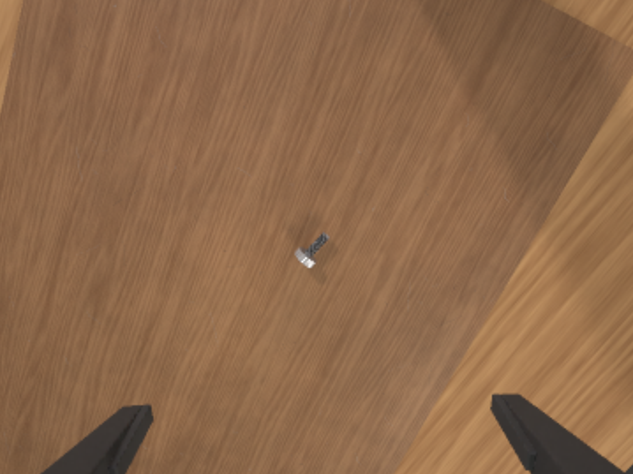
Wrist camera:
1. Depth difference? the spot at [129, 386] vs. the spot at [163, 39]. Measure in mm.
63 mm
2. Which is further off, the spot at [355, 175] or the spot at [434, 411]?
The spot at [434, 411]
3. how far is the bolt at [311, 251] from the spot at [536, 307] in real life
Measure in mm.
160 mm
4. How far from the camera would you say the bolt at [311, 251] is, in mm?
258 mm
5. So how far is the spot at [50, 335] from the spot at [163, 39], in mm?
208 mm
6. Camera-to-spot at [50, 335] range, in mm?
287 mm
